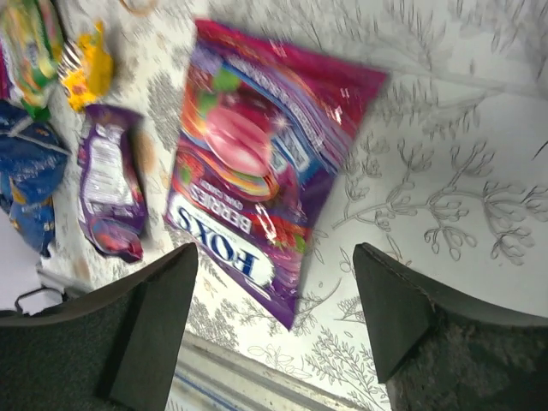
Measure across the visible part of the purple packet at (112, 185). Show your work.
Actual span ~ 14.4 cm
Endpoints: (112, 106), (112, 255)
Apparent span = 255 - 106 = 149 px
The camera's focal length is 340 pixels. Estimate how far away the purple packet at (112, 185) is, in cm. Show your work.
Distance = focal length * actual span / apparent span = 340 * 14.4 / 149 = 32.9 cm
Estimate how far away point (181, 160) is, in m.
0.230
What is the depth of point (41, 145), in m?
0.429
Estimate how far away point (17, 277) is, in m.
0.693
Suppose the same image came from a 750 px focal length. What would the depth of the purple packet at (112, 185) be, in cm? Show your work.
Distance = focal length * actual span / apparent span = 750 * 14.4 / 149 = 72.5 cm
